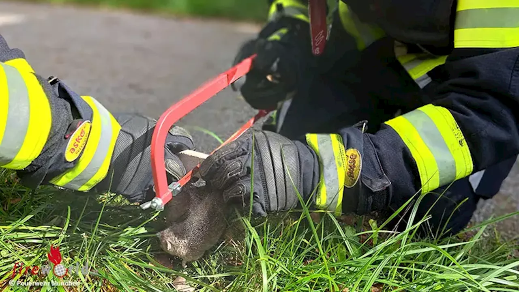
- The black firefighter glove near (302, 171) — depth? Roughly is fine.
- Roughly 122 cm from the viewpoint.
